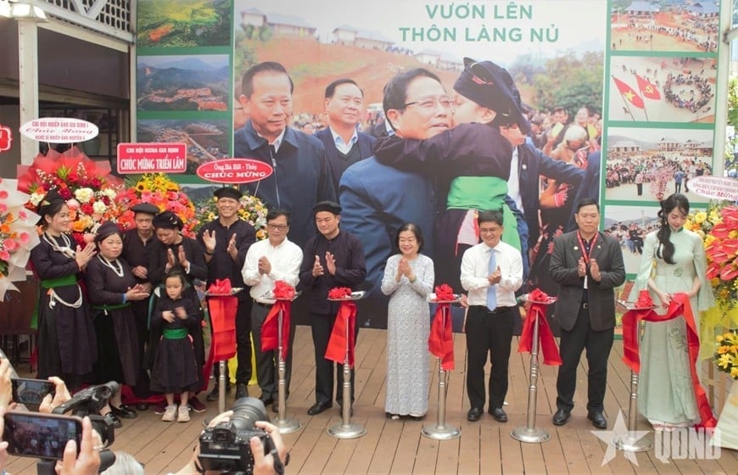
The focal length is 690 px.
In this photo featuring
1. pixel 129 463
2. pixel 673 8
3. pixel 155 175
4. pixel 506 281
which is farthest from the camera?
pixel 673 8

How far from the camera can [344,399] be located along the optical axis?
4.61m

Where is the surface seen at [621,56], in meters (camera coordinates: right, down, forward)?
(2.57, -1.85, 7.07)

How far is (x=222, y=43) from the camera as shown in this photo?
7625mm

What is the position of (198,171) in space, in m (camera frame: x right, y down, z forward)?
(-1.48, -0.57, 6.02)

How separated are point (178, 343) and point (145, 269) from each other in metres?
0.60

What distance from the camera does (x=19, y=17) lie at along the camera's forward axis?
5.69 m

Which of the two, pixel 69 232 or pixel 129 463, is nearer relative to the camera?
pixel 129 463

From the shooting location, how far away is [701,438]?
449cm

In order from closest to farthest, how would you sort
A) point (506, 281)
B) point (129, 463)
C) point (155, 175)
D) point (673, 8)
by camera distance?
point (129, 463)
point (506, 281)
point (155, 175)
point (673, 8)

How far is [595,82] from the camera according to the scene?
7.13 meters

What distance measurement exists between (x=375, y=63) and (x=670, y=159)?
322 cm

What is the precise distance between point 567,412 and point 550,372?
1380 millimetres

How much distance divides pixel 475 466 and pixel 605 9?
16.7ft

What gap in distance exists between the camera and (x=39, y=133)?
5.36m

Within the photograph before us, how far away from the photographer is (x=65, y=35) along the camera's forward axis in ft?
24.3

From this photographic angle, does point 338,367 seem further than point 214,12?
No

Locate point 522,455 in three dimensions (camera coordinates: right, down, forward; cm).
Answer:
(93, 133, 421)

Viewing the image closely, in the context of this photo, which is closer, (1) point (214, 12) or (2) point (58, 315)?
(2) point (58, 315)

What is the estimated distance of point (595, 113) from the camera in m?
7.14

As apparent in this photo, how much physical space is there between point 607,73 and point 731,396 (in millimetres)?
3817

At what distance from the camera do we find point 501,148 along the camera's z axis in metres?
7.27

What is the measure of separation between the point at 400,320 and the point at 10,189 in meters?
2.75
